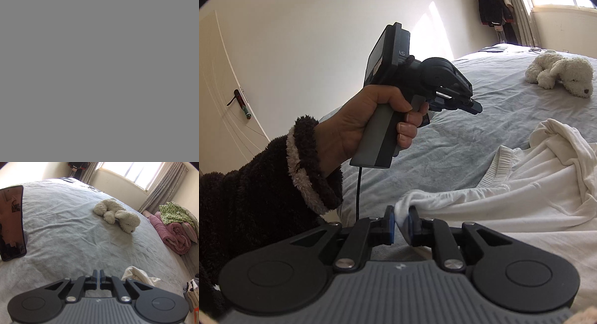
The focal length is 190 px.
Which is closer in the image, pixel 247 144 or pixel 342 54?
pixel 247 144

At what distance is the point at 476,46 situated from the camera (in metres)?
1.841

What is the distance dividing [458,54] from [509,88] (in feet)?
5.763

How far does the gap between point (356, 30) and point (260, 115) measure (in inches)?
42.32

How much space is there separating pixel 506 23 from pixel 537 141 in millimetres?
2542

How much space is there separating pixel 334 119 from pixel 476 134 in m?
0.270

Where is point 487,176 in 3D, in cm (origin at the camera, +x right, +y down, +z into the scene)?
(12.4, 1.5, 23.9)

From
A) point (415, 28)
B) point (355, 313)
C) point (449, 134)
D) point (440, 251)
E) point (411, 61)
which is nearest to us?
point (355, 313)

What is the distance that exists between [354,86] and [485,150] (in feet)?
4.719

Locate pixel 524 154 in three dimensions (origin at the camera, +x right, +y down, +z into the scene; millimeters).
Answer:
(196, -18, 243)

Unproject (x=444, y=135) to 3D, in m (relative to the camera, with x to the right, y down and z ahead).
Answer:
(0.095, -0.063, 0.377)

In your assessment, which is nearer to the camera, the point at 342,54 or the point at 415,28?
the point at 342,54

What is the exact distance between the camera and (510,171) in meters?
0.229

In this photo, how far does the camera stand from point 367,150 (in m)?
0.179

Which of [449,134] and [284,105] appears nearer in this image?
[449,134]

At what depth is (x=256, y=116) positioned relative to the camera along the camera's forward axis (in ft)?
3.697

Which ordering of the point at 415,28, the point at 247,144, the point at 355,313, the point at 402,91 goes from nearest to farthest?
1. the point at 355,313
2. the point at 402,91
3. the point at 247,144
4. the point at 415,28

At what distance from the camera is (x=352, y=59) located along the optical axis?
4.440 ft

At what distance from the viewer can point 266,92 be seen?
110.0 cm

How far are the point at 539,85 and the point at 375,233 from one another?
605mm

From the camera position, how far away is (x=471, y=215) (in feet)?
0.561

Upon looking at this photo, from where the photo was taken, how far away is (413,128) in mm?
187

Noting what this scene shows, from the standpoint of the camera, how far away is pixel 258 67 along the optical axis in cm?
97.4
